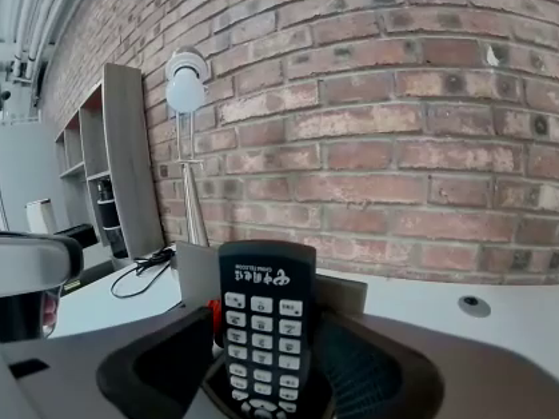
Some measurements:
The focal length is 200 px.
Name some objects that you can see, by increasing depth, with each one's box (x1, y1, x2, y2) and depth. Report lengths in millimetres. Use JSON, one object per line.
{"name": "white desk lamp", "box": [165, 48, 209, 247], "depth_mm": 225}
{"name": "grey wooden shelf unit", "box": [56, 64, 164, 259], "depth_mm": 473}
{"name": "black cable", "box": [109, 247, 175, 299], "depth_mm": 489}

